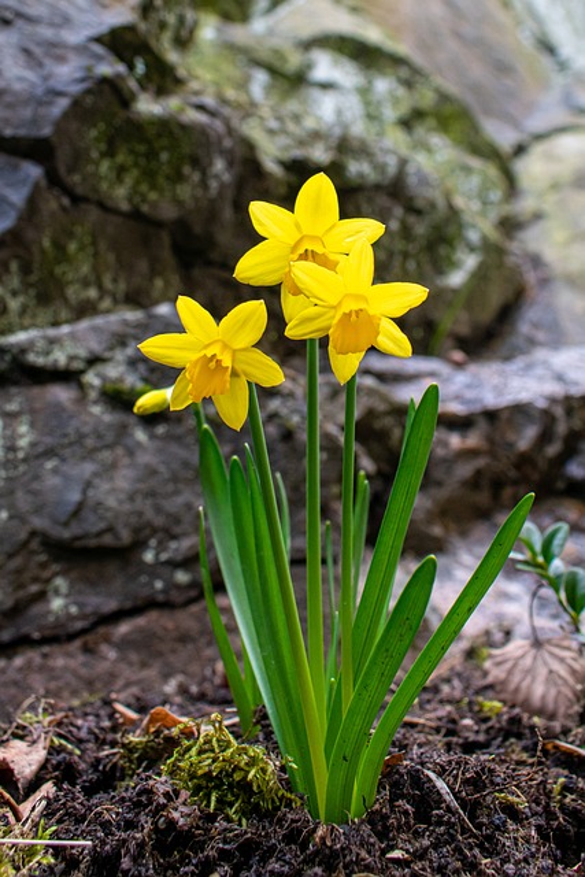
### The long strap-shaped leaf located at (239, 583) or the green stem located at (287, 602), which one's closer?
green stem

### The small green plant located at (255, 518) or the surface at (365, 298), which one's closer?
surface at (365, 298)

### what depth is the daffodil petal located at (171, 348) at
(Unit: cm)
32.6

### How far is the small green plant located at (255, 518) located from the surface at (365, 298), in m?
0.096

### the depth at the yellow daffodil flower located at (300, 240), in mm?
319

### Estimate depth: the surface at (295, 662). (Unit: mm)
341

